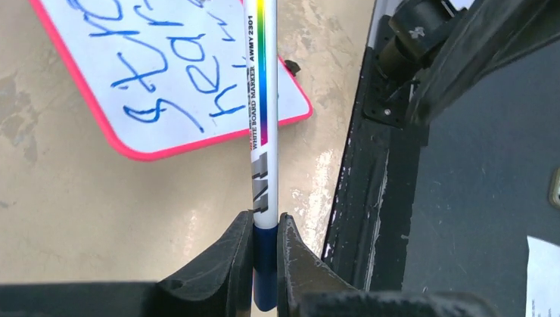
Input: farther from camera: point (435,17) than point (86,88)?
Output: Yes.
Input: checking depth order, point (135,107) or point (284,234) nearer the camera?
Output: Point (284,234).
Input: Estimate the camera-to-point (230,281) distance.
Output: Roughly 0.078 m.
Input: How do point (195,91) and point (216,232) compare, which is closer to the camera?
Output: Point (195,91).
